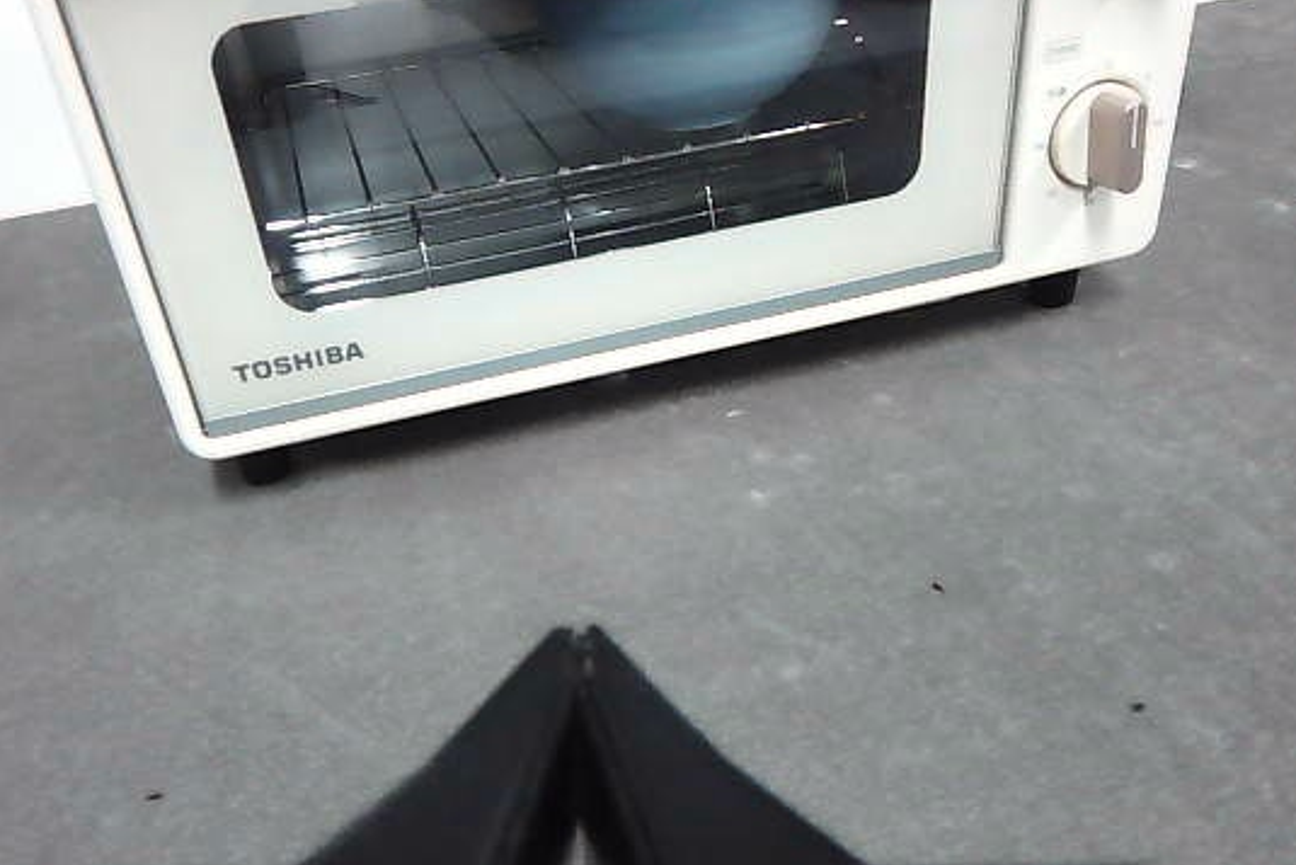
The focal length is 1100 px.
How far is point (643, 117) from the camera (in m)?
0.353
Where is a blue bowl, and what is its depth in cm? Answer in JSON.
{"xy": [691, 39], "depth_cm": 34.4}
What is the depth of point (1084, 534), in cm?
33.0
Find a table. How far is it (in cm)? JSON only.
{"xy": [948, 585], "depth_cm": 31.7}
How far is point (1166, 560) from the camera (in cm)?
31.7
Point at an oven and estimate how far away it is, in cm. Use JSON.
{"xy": [146, 173], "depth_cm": 32.4}
